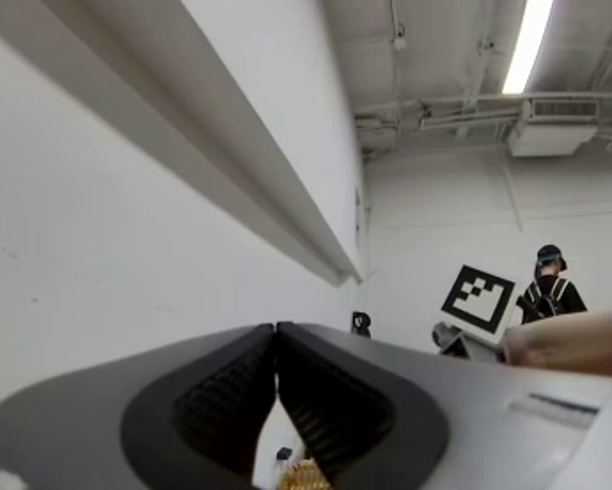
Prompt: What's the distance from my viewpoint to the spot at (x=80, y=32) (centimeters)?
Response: approx. 25.5 cm

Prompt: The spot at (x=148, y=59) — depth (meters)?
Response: approx. 0.380 m

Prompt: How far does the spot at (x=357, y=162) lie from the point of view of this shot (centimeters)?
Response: approx. 269.1 cm

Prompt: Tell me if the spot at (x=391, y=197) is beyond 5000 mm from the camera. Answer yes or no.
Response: no

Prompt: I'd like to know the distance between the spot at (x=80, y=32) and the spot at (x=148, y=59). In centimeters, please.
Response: approx. 14.1 cm

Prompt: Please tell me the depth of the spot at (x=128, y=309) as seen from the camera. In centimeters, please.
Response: approx. 42.1 cm

